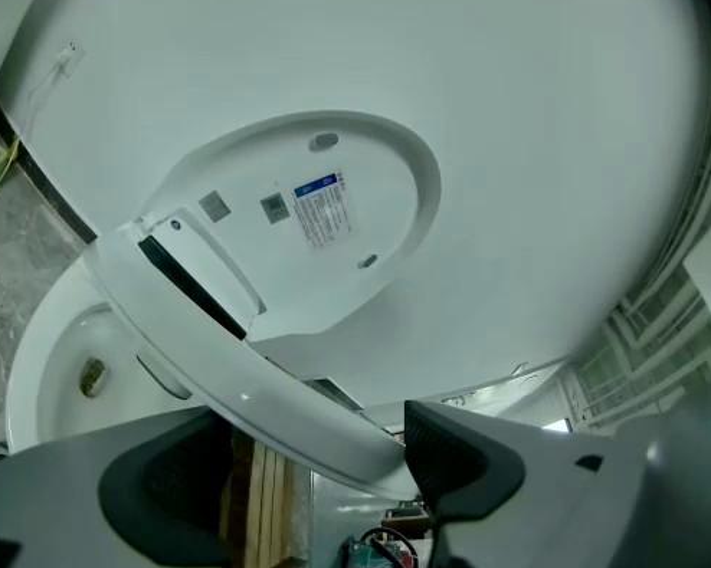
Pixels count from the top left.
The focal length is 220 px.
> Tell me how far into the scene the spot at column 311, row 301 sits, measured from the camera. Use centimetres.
52.4
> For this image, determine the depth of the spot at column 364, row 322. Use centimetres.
86.1
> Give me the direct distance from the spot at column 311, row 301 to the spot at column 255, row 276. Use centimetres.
14.7
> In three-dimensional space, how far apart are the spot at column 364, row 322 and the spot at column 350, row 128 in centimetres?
67.3
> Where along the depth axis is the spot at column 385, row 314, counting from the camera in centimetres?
83.1
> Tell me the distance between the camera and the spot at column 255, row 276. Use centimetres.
46.0
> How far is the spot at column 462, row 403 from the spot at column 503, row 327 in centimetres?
144.8
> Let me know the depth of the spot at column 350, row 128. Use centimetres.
34.1
